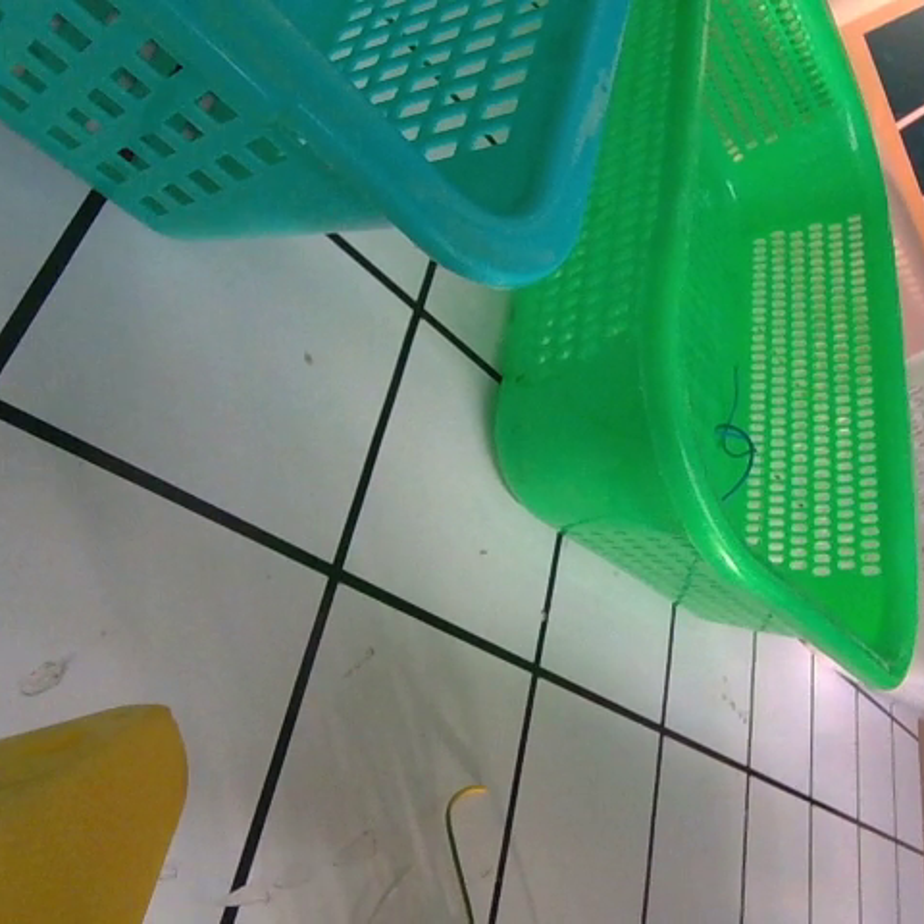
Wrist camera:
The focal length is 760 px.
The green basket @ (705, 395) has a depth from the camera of 17.3 inches.
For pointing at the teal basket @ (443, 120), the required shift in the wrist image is up.
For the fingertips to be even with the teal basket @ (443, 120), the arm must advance 5.2 inches.
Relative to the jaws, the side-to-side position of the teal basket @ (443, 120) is 1.0 inches to the left.
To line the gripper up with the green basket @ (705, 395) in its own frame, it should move 3.5 inches to the right and 3.4 inches down.
